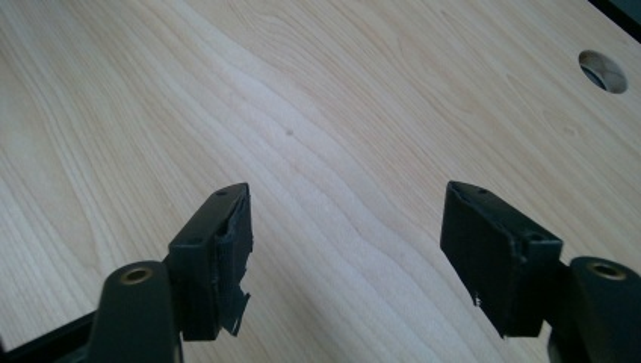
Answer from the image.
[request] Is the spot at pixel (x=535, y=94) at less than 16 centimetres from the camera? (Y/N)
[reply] N
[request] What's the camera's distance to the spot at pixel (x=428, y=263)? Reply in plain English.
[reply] Roughly 17 centimetres from the viewpoint.
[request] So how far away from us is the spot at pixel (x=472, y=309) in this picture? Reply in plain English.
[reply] 17 centimetres.
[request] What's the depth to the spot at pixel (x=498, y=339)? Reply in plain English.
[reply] The camera is 17 centimetres from the spot at pixel (x=498, y=339).
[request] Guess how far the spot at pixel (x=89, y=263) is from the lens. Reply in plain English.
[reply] The spot at pixel (x=89, y=263) sits about 14 centimetres away.
